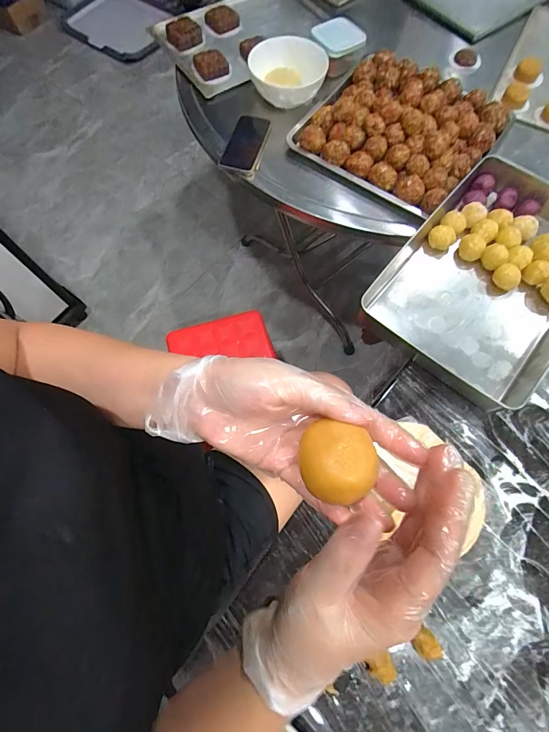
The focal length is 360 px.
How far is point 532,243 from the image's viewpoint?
0.657 meters

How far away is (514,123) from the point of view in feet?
2.726

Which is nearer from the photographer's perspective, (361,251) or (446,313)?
(446,313)

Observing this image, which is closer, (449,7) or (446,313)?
(446,313)

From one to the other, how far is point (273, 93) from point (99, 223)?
1276 millimetres

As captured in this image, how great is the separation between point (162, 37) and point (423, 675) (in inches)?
57.29

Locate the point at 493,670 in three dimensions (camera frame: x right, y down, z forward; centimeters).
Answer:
(28.3, 39.3, 46.0)

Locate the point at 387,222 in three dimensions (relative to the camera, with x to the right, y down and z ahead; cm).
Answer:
(23.1, -29.5, 73.0)

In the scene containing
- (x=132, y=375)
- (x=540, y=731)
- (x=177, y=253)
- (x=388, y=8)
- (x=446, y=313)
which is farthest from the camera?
(x=177, y=253)

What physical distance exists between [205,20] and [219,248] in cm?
80.9

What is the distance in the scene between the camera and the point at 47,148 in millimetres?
2032

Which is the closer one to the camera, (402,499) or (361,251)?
(402,499)

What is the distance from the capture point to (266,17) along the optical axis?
38.12 inches

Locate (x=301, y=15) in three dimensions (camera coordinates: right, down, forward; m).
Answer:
(0.079, -1.007, 1.023)

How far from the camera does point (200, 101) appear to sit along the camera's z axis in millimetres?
888

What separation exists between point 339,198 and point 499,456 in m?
0.577

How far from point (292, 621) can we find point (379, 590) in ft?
0.162

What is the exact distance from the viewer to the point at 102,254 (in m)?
1.681

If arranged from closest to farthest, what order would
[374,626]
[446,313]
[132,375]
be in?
1. [374,626]
2. [132,375]
3. [446,313]

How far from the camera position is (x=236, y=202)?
1.739m

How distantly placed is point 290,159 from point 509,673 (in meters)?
0.972

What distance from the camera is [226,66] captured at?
86.7cm

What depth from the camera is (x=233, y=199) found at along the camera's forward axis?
68.74 inches
